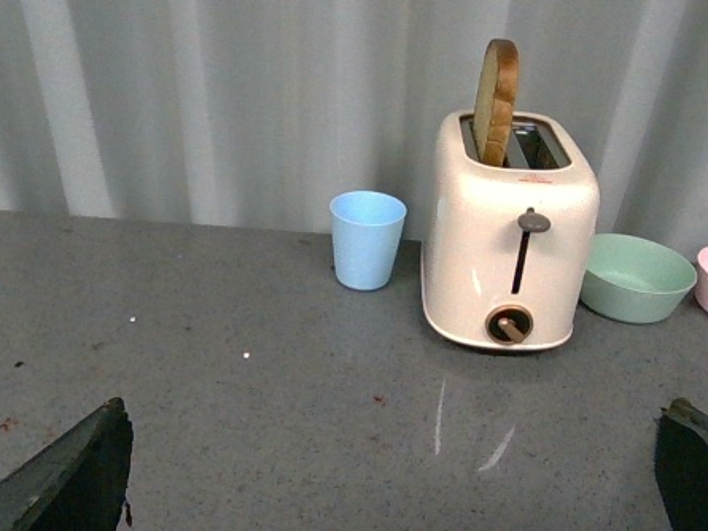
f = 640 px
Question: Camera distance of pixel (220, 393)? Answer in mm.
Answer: The estimated depth of pixel (220, 393) from the camera is 515mm.

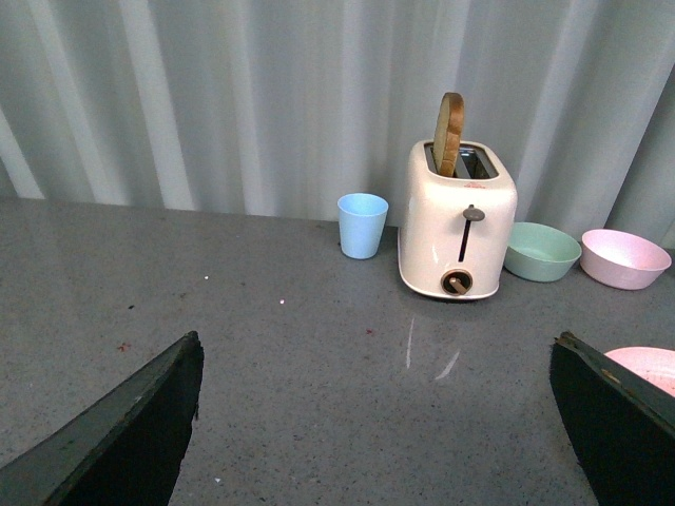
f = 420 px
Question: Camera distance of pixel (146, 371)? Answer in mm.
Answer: The estimated depth of pixel (146, 371) from the camera is 82mm.

